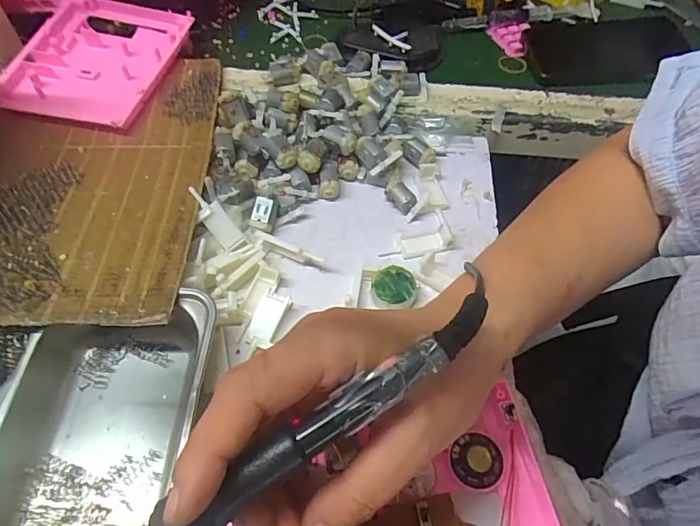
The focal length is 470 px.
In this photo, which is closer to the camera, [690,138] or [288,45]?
[690,138]

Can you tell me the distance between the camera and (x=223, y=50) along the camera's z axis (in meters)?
0.505

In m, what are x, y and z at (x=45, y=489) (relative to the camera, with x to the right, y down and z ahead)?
(-0.173, 0.129, 0.270)

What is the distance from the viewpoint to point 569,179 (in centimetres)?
30.9

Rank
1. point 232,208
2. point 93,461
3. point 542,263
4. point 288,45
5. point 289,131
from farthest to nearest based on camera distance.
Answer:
point 288,45
point 289,131
point 232,208
point 93,461
point 542,263

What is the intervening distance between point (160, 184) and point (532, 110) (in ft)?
1.123

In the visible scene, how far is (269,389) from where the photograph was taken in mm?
156

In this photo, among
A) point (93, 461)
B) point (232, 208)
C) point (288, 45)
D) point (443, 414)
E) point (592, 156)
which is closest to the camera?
point (443, 414)

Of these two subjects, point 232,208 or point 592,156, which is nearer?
point 592,156

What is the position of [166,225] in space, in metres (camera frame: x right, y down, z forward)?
(-0.130, -0.027, 0.336)

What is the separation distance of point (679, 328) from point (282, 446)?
22.5 cm

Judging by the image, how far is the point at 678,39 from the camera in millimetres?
556

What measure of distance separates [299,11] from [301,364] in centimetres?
49.6

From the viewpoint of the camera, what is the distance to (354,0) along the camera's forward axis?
56.4cm

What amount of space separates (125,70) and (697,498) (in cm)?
51.2

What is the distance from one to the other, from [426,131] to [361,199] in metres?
0.099

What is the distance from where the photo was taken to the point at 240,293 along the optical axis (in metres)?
0.353

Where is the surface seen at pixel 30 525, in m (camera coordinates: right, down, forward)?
(-0.175, 0.144, 0.259)

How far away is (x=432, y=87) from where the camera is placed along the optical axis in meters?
0.462

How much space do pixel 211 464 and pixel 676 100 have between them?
12.46 inches

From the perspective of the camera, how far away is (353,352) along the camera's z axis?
6.74 inches

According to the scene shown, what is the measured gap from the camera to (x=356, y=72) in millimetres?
479

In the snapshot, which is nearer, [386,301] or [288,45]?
[386,301]
